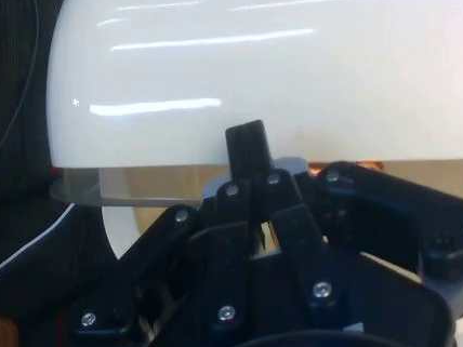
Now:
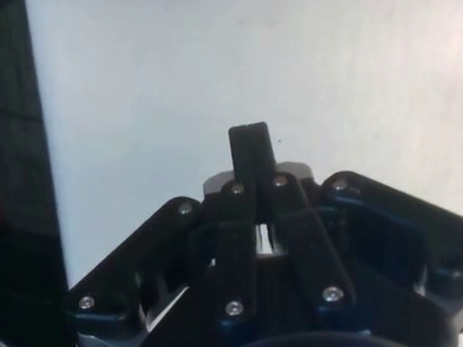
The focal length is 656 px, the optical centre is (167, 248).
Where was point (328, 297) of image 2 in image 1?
moved
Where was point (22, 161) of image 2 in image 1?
out of view
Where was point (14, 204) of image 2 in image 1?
out of view
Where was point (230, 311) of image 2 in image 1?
moved
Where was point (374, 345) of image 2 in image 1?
on the gripper
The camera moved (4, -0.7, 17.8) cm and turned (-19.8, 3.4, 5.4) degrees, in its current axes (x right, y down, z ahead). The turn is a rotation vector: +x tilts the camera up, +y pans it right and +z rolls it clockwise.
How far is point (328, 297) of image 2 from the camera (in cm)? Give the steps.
Match in image 1: it moved, so can't triangulate
Depth by eye ≈ 13.9 cm
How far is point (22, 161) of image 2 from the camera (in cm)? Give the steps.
Match in image 1: out of view, so can't triangulate
Depth by eye ≈ 151.8 cm
